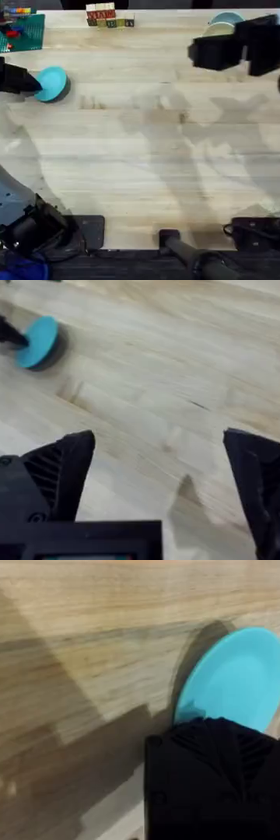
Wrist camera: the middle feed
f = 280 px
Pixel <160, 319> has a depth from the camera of 0.52 metres.
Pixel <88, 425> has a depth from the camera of 0.50 metres.
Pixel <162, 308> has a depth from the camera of 0.52 metres.
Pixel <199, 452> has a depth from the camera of 0.42 metres.
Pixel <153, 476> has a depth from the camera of 0.43 metres.
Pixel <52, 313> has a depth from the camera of 0.61 metres.
